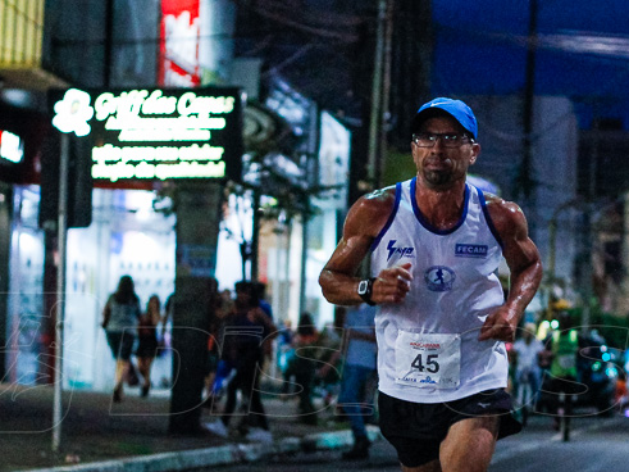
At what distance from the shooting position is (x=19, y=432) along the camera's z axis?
1823 cm

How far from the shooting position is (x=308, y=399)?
80.7ft

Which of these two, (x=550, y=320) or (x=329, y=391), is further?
(x=550, y=320)

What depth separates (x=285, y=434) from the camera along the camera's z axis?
21.8 metres

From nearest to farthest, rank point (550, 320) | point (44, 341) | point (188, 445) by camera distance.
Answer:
1. point (188, 445)
2. point (44, 341)
3. point (550, 320)

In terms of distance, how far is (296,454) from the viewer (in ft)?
66.8

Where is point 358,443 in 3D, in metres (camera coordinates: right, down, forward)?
(0.47, 2.26, 18.81)

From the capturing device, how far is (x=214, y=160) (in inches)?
788

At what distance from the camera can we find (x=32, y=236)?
31.0m

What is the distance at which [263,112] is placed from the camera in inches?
1198

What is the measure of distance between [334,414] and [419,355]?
19.4 m

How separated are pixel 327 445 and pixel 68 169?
6.94 m

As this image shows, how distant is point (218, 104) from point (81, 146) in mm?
3384

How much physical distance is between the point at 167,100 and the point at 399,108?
41.3m

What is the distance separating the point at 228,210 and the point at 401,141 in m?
30.0

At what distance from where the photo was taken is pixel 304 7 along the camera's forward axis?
49.7 metres

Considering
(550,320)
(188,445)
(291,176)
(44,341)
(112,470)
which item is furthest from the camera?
(550,320)

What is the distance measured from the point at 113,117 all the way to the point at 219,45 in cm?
1825

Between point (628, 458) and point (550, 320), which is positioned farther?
point (550, 320)

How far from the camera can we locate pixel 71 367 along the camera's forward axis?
1223 inches

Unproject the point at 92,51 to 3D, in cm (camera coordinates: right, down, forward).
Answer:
(-371, -308, 2952)

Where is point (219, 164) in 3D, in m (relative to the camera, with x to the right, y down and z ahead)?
(-1.08, -0.81, 20.02)

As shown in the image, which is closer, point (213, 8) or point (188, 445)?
point (188, 445)
